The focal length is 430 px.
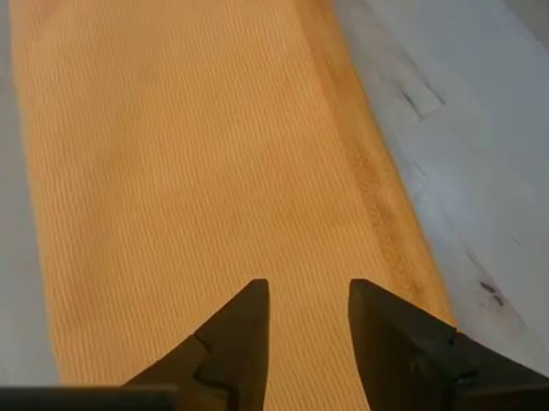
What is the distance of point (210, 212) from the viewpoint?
181mm

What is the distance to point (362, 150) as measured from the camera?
0.175 metres

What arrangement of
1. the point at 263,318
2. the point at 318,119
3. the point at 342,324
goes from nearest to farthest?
1. the point at 263,318
2. the point at 342,324
3. the point at 318,119

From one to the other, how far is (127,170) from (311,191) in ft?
0.272

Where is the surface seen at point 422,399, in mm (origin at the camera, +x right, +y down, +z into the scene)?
(23, 30, 67)

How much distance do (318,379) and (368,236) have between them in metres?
0.057

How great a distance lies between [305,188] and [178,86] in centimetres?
7.6

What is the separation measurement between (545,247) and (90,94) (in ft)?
0.665

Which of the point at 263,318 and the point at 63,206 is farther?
the point at 63,206

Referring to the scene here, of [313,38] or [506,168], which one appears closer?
[506,168]

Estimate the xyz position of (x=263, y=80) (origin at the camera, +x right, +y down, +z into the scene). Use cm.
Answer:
(-0.5, -5.4, 19.0)

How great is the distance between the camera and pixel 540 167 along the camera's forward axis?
0.164m

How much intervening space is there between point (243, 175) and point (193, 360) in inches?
4.88

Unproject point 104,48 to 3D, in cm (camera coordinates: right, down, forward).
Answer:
(-8.2, -7.5, 20.9)

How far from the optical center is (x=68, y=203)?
0.629 ft

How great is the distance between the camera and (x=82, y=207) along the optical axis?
191 millimetres

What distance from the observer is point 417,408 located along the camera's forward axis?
0.223 feet

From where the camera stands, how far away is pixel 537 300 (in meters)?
0.153

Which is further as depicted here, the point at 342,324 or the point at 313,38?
the point at 313,38

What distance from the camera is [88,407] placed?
1.33 inches

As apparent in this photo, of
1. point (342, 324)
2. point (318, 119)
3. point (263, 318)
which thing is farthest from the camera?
point (318, 119)

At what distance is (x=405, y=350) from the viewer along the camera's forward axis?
0.236 ft
